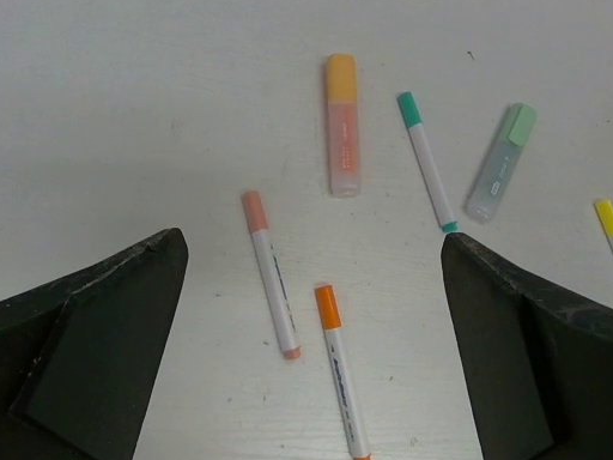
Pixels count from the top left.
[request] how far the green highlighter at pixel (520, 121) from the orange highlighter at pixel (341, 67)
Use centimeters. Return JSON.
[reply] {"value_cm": 16.3}
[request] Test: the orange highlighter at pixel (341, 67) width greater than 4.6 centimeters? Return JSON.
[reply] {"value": false}
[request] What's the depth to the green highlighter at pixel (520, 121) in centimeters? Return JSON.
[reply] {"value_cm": 40.7}
